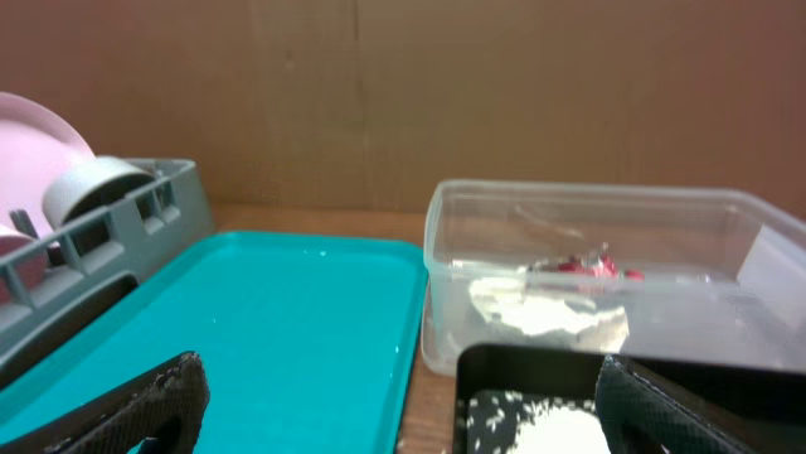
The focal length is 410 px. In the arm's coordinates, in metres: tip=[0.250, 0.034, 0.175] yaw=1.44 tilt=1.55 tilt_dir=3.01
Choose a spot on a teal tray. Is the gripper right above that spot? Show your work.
Teal tray: pixel (292, 308)
Going straight down, the gripper lands: below the picture
Error right in the picture: about -0.115 m
Error up in the picture: about 0.268 m
Picture right, in the arm's axes = (cos(yaw), sin(yaw)) = (cos(1.44), sin(1.44)) = (0.130, 0.991)
Picture up, in the arm's axes = (-sin(yaw), cos(yaw)) = (-0.991, 0.130)
Move = error right * picture right + error up * picture up = -0.115 * (0.130, 0.991) + 0.268 * (-0.991, 0.130) = (-0.281, -0.079) m
Goal = tip + move = (0.250, 0.034) + (-0.281, -0.079) = (-0.031, -0.045) m
Length of the move = sqrt((-0.281)^2 + (-0.079)^2) = 0.292 m
Lined up (within 0.02 m)? 0.292 >= 0.02, so no
